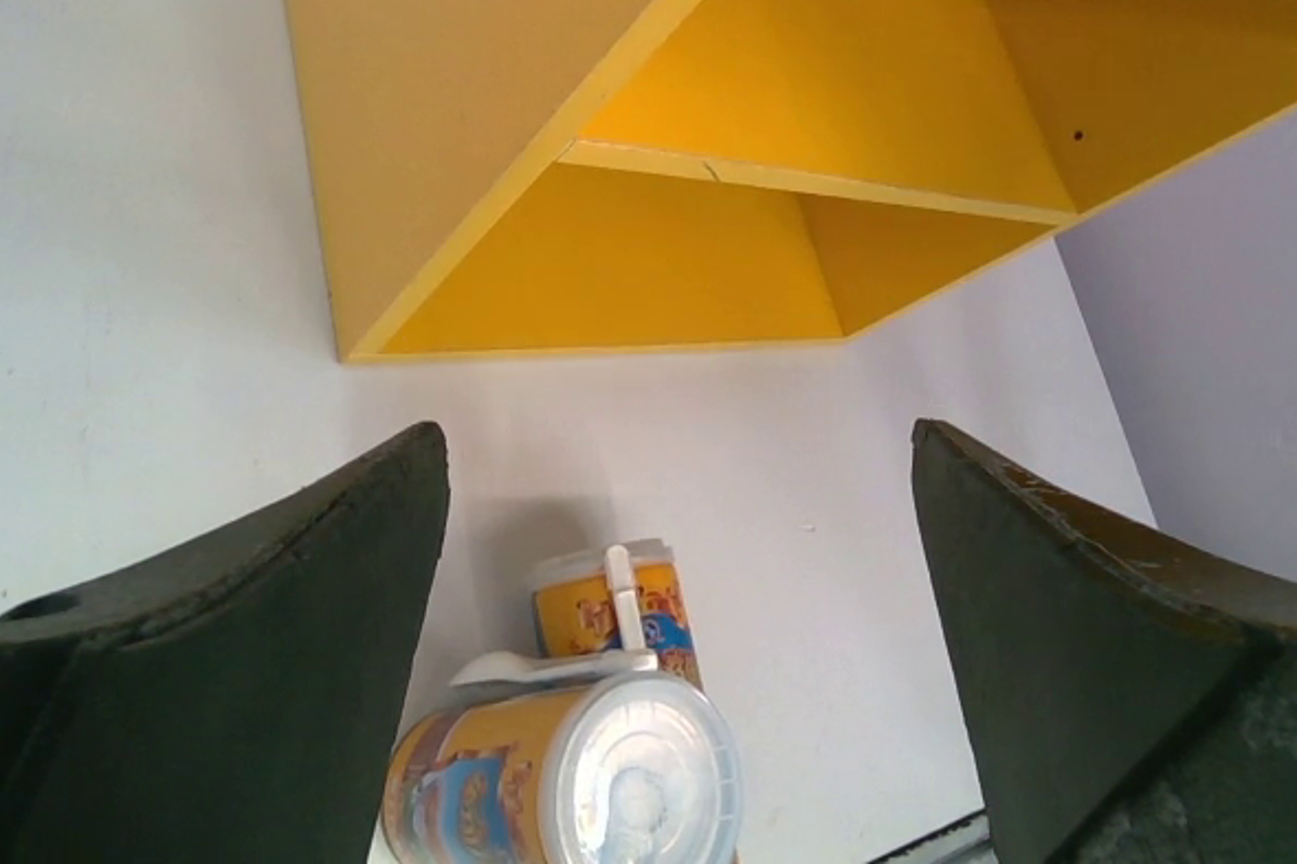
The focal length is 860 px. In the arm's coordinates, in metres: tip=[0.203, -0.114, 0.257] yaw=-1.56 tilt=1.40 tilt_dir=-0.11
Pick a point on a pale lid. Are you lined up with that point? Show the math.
Pale lid: pixel (643, 774)
Going straight down, the gripper lands at: (300, 634)
Gap right in the picture ≈ 0.069 m
Gap up in the picture ≈ -0.051 m
Picture right, in the arm's axes = (cos(yaw), sin(yaw)) = (cos(-1.56), sin(-1.56)) = (0.011, -1.000)
Picture up, in the arm's axes = (-sin(yaw), cos(yaw)) = (1.000, 0.011)
Move = gap right × picture right + gap up × picture up = 0.069 × (0.011, -1.000) + (-0.051) × (1.000, 0.011) = (-0.050, -0.070) m
Goal = tip + move = (0.203, -0.114) + (-0.050, -0.070) = (0.153, -0.184) m
Length of the move = √((-0.050)² + (-0.070)²) = 0.086 m
Lined up (within 0.02 m)? 0.086 ≥ 0.02, so no
